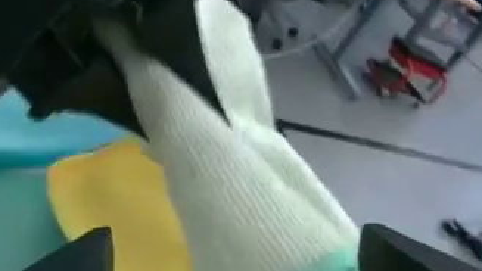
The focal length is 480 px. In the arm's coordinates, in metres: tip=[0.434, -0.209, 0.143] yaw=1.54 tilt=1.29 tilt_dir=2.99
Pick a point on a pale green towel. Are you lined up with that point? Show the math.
Pale green towel: pixel (246, 211)
Where the gripper would land if it went straight down: below the picture
Offset right in the picture ≈ 0.012 m
Offset up in the picture ≈ 0.025 m
Picture right, in the arm's axes = (cos(yaw), sin(yaw)) = (cos(1.54), sin(1.54)) = (0.031, 1.000)
Picture up, in the arm's axes = (-sin(yaw), cos(yaw)) = (-1.000, 0.031)
Move = offset right × picture right + offset up × picture up = 0.012 × (0.031, 1.000) + 0.025 × (-1.000, 0.031) = (-0.025, 0.013) m
Target = tip + move = (0.434, -0.209) + (-0.025, 0.013) = (0.409, -0.196) m
Length of the move = √((-0.025)² + 0.013²) = 0.028 m
Lined up (within 0.02 m)? 0.028 ≥ 0.02, so no
